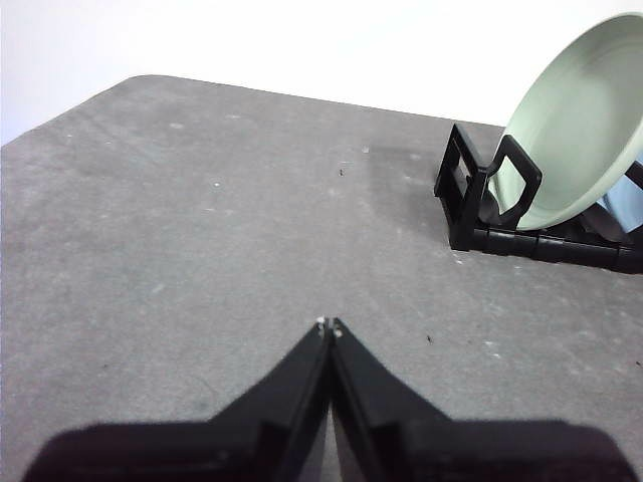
What's the distance from my viewpoint to the spot at (404, 390) (cm)? Round it. Reply in plain English.
Answer: That's 9 cm.
What's the distance from my viewpoint to the spot at (573, 44) (cm)? Round it. Reply in plain English.
Answer: That's 44 cm.
What's the distance from my viewpoint to the spot at (46, 434) (cm)? Round it. Reply in plain English.
Answer: That's 22 cm.
What's the distance from my viewpoint to the spot at (31, 125) (cm)? Round it. Reply in plain English.
Answer: That's 80 cm.
